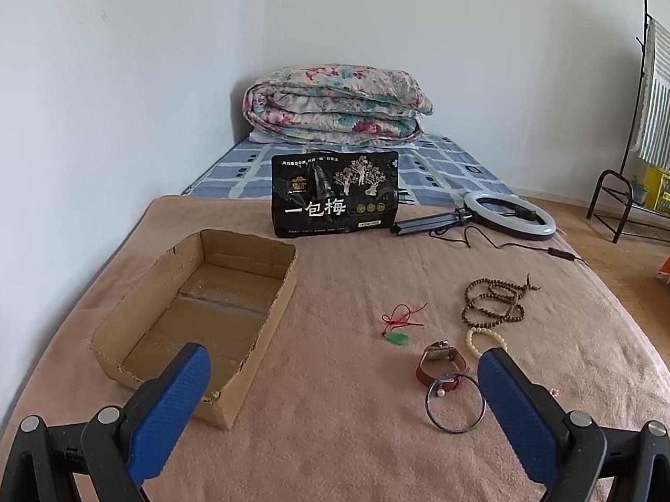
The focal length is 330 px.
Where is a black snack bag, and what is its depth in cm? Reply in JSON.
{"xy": [323, 193], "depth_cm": 56.8}
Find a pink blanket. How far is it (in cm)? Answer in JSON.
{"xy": [332, 463], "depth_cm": 25.2}
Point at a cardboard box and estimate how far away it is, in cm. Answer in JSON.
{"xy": [218, 290], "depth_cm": 42.9}
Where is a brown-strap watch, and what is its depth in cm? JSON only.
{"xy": [437, 354], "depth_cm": 35.5}
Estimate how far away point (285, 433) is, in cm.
27.5
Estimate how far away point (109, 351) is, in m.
0.280
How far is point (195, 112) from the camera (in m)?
0.802
